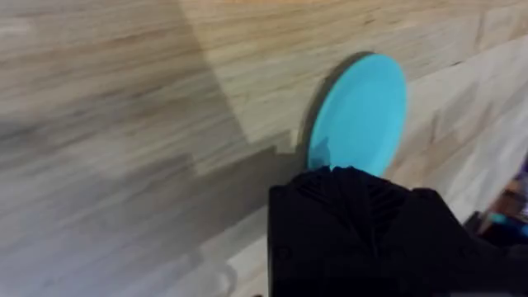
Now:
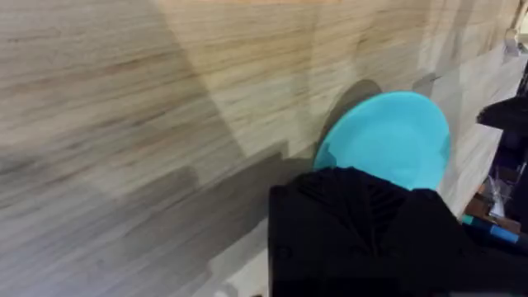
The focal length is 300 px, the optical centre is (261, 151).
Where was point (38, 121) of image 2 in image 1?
[45, 89]
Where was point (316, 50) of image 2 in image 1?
[317, 31]
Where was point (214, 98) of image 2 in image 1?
[211, 75]
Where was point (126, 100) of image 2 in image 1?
[125, 73]
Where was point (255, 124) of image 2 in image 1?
[253, 102]
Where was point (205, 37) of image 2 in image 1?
[200, 15]
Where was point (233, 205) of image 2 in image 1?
[232, 179]
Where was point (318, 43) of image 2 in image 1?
[320, 23]
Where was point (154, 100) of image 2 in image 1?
[152, 74]
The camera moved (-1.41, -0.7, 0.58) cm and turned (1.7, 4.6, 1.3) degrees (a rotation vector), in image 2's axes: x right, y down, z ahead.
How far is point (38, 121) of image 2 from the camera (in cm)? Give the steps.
In image 1: (45, 89)
Lens distortion: small
Without the rotation = (45, 89) rotated by (-1.7, -4.6, -1.3) degrees = (6, 100)
Shift in x = 6 - 38 = -32 px
Pixels from centre = 6 - 261 = -255 px
Depth = (focal length * move right - pixels from centre * move ahead) / shift = (300 * (-1.41) - (-255) * 0.58) / (-32) = (-423 - (-147.9)) / (-32) = -275.1 / (-32) = 8.6 cm
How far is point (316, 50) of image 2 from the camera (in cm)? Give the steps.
In image 1: (317, 31)
Lens distortion: small
Without the rotation = (317, 31) rotated by (-1.7, -4.6, -1.3) degrees = (289, 42)
Shift in x = 289 - 316 = -27 px
Pixels from centre = 289 - 261 = 28 px
Depth = (focal length * move right - pixels from centre * move ahead) / shift = (300 * (-1.41) - 28 * 0.58) / (-27) = (-423 - 16.24) / (-27) = -439.24 / (-27) = 16.3 cm
